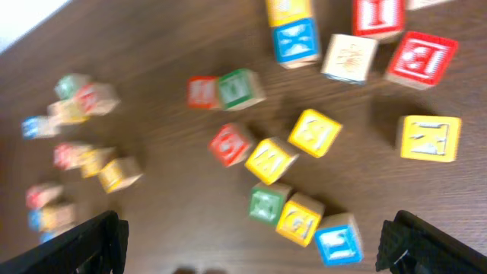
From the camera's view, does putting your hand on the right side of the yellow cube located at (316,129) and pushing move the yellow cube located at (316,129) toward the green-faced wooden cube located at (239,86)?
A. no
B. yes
B.
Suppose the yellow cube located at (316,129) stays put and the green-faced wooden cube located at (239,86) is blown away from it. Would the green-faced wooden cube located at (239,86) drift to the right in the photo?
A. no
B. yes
A.
